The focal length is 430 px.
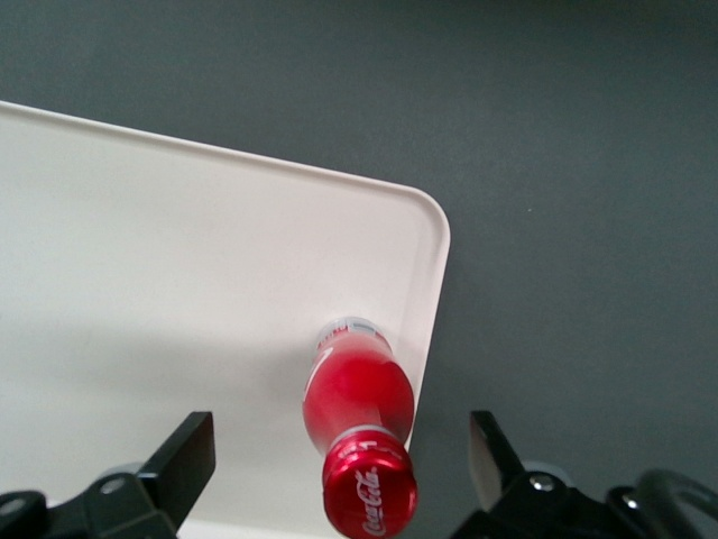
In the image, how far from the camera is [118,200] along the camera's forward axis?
284 mm

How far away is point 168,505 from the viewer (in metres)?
0.112

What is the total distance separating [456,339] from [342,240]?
107 millimetres

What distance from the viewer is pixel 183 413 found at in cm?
29.1

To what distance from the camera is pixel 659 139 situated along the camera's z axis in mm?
316

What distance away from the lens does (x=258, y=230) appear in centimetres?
29.2

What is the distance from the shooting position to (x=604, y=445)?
0.319 metres

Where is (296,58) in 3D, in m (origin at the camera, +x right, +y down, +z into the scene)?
(-0.046, -0.144, 0.294)

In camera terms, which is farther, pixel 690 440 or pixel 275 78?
pixel 690 440

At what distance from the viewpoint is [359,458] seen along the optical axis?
0.415 ft

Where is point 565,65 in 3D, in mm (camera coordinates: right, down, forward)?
(146, -148, 310)

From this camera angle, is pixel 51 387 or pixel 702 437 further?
pixel 702 437

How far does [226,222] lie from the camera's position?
0.290 meters

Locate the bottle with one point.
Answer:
(359, 421)

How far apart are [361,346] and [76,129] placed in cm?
23.7

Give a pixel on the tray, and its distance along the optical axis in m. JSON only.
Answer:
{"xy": [169, 282], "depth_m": 0.288}

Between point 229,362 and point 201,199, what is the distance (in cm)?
11.1

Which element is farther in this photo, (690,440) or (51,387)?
(690,440)

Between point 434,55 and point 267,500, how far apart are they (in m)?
0.332
